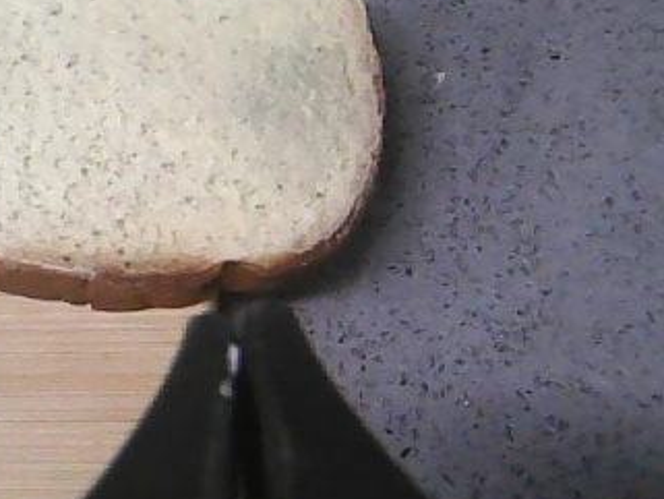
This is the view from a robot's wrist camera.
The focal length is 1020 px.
To grasp the bread, the jaws have to slide left.
For the fingertips to be even with the bread, the arm must advance 5.9 inches.
